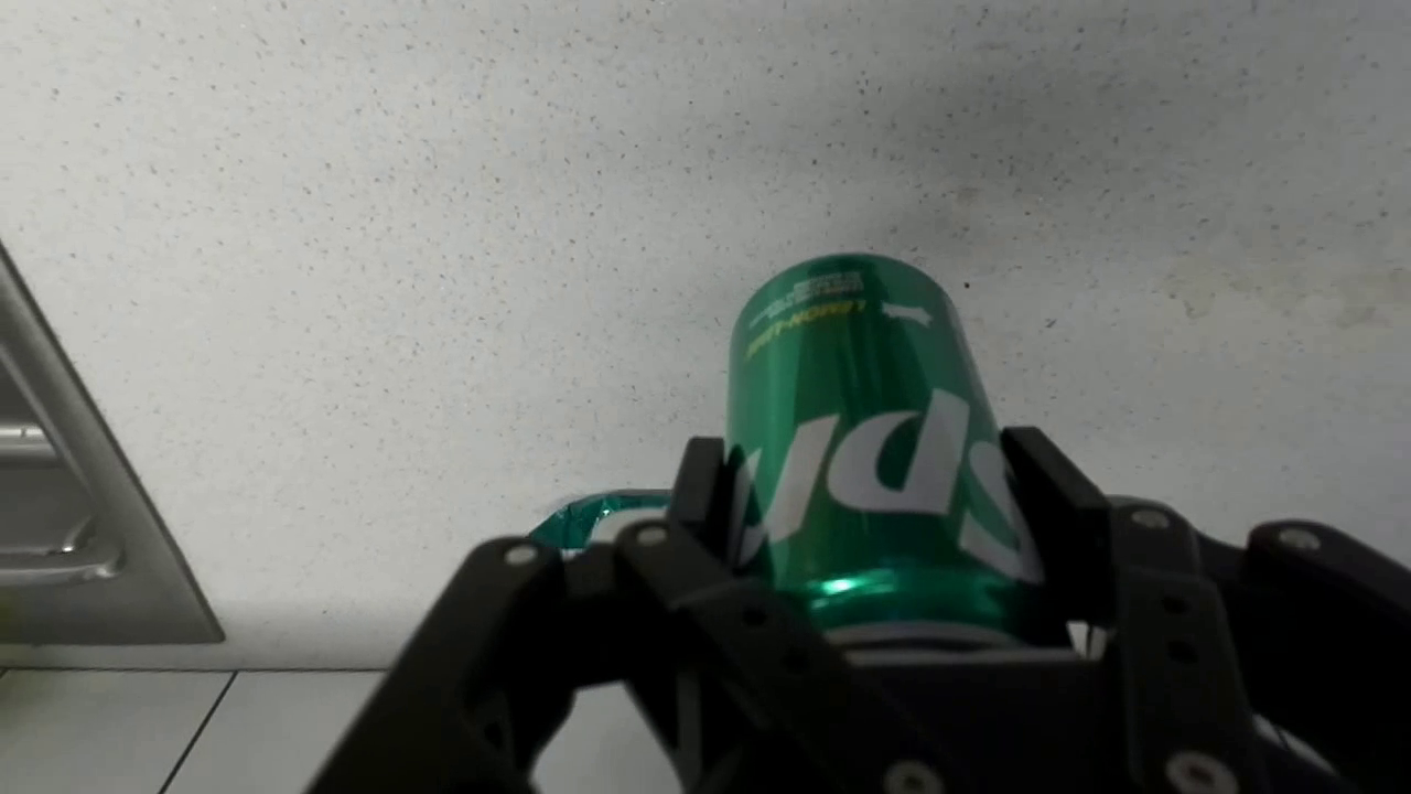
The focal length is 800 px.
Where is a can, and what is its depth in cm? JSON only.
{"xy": [879, 527], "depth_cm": 12.3}
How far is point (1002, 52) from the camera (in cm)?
37.7
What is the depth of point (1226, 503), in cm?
52.9
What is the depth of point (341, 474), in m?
0.54
